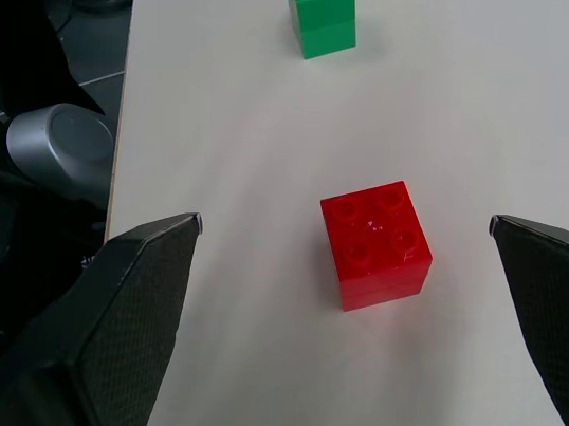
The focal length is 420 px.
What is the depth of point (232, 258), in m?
0.171
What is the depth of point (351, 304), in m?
0.147
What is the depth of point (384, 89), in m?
0.218
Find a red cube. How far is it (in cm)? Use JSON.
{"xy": [377, 240], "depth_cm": 13.0}
